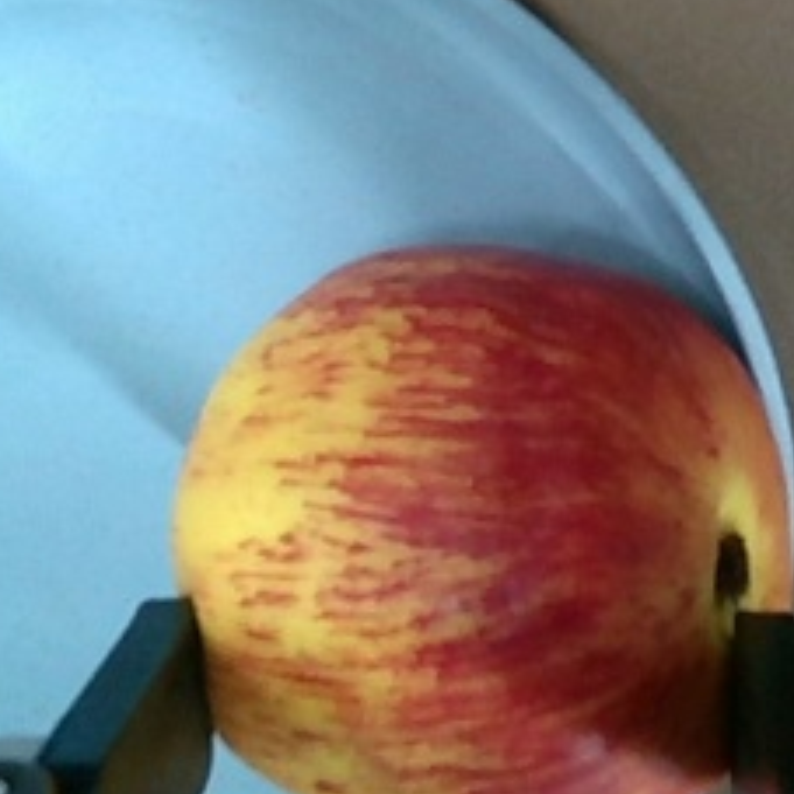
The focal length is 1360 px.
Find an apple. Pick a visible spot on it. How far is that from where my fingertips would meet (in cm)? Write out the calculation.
Where the fingertips would meet: pixel (468, 723), depth: about 16.4 cm
Apple: pixel (477, 550), depth: about 13.3 cm
Forward = object depth - fingertip depth = 13.3 - 16.4 = -3.1 cm
Right of the fingertips: about 0.3 cm
Down from the fingertips: about -2.9 cm
Distance = sqrt(forward^2 + right^2 + down^2) = sqrt((-3.1)^2 + 0.3^2 + (-2.9)^2) = 4.3 cm
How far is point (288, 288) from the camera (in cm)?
19.6
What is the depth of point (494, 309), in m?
0.147
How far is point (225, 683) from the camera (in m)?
0.142
